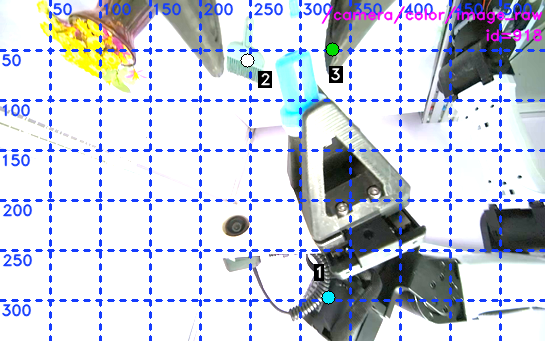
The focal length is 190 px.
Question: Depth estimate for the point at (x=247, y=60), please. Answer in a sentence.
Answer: Along the camera's viewing axis, the point at (x=247, y=60) is 57.5 centimeters out.

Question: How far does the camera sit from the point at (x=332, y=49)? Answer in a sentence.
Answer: The distance from the camera to the point at (x=332, y=49) comes out to 8.5 centimeters.

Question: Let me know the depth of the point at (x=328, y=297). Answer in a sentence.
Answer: Measured from the camera, the point at (x=328, y=297) is 17.8 centimeters away.

